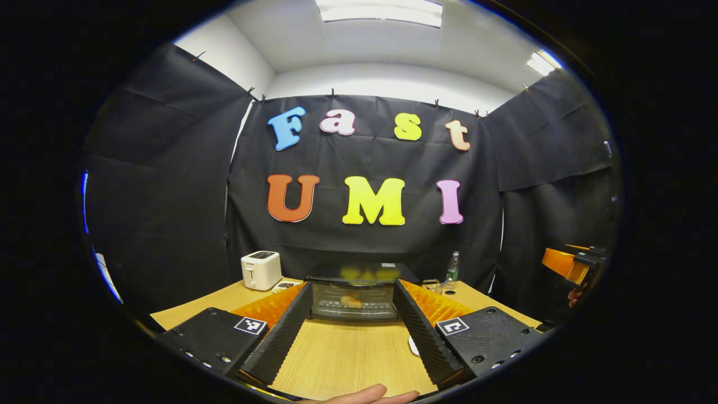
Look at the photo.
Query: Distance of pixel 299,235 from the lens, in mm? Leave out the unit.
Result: 929
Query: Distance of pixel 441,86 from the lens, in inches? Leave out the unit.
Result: 47.0
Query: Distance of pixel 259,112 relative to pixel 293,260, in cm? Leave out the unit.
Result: 123.1
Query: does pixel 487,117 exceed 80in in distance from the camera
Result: no
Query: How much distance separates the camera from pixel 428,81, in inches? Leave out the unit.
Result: 47.2
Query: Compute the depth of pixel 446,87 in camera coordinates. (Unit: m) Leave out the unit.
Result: 1.200
